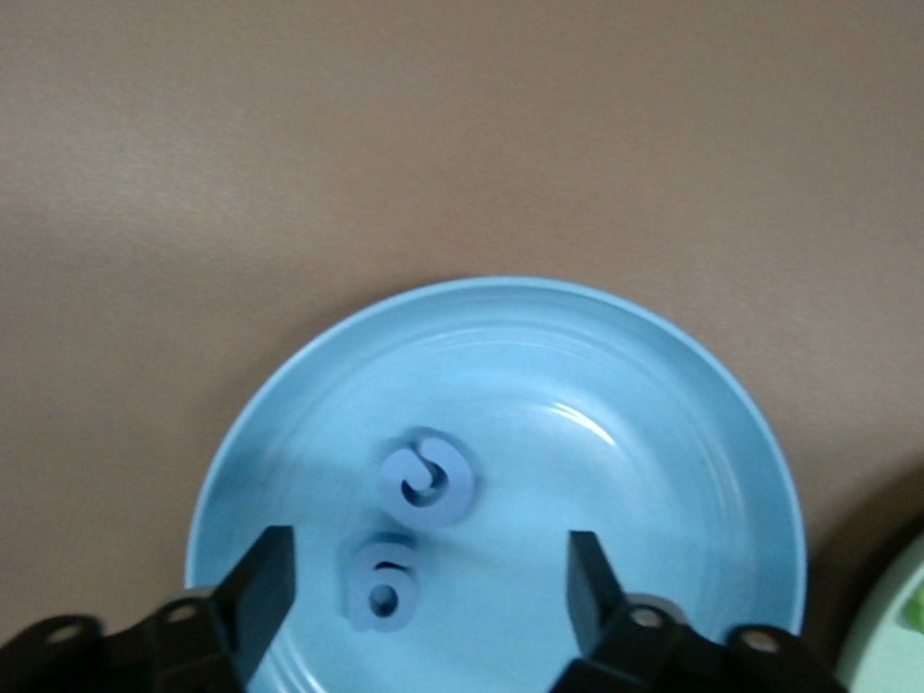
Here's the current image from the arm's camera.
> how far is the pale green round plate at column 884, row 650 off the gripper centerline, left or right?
Right 15.7cm
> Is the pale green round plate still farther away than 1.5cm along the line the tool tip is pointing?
Yes
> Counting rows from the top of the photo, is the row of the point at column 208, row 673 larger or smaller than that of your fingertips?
Larger
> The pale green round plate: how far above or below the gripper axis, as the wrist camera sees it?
Down 4.5cm
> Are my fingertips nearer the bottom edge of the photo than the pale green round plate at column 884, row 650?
No
